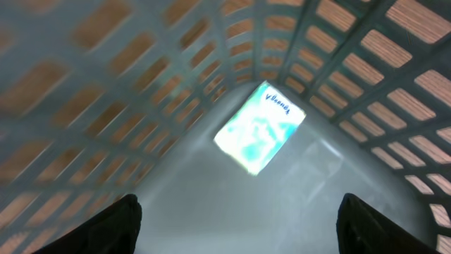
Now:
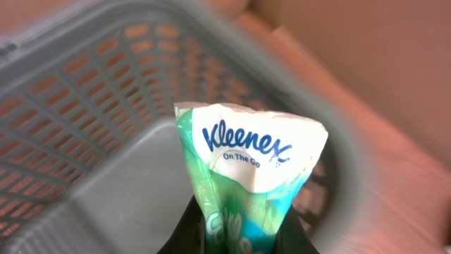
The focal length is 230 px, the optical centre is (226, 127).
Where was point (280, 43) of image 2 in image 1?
out of view
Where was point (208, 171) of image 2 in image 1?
moved
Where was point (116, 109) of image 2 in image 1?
[163, 75]
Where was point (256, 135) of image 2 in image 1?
moved
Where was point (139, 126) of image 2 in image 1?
[206, 102]
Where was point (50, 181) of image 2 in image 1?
[67, 223]
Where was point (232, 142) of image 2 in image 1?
moved
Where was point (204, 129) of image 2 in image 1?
moved
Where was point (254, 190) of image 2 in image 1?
moved
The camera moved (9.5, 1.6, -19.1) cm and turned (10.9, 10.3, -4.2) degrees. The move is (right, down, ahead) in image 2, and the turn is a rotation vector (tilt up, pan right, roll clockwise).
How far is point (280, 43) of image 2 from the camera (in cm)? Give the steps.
Match in image 1: out of view, so can't triangulate
Depth: about 58.7 cm
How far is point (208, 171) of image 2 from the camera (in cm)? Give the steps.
Match in image 1: it moved, so can't triangulate
Depth: about 7.5 cm
